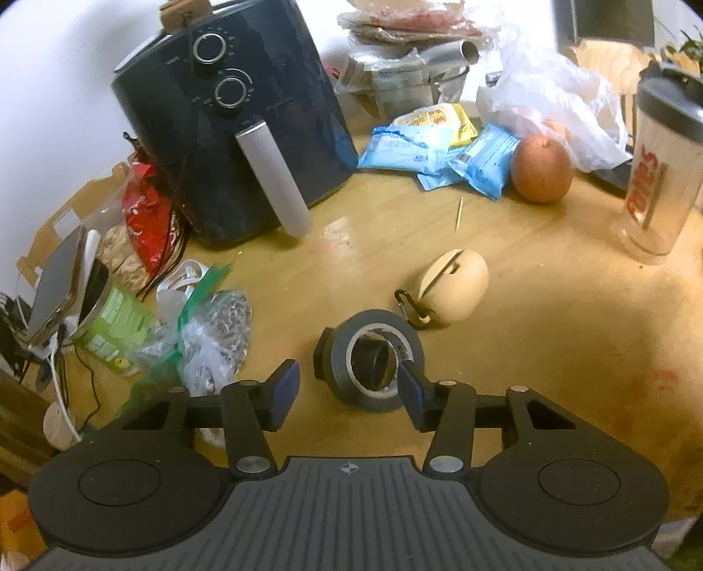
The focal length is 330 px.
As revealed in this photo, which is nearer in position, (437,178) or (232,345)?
(232,345)

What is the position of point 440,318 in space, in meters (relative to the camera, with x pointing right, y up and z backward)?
(0.071, -0.019, -0.244)

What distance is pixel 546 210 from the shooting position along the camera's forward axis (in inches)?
12.31

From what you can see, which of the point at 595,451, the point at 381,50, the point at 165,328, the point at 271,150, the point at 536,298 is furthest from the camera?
the point at 381,50

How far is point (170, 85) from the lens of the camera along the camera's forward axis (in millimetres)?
245

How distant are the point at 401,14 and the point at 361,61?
0.090 metres

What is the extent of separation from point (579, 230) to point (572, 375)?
0.170 m

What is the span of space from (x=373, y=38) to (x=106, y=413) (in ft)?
1.953

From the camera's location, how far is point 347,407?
0.806 ft

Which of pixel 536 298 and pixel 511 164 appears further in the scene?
pixel 511 164

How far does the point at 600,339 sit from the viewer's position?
0.211m

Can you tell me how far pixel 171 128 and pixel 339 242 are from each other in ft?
0.761

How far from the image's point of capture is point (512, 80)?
1.000 feet

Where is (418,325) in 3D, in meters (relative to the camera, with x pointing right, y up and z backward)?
(0.056, -0.026, -0.262)

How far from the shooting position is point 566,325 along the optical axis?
23.0 cm

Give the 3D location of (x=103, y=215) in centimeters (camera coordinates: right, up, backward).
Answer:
(-49.4, 15.7, -51.1)

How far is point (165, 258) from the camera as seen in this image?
44.9cm

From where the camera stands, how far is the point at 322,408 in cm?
25.1

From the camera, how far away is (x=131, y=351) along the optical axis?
0.979ft

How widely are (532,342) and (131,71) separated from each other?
45.8cm

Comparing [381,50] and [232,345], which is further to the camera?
[381,50]

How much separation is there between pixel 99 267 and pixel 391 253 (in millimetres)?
326

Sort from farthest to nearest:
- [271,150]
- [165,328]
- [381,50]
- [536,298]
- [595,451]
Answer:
1. [381,50]
2. [165,328]
3. [271,150]
4. [536,298]
5. [595,451]
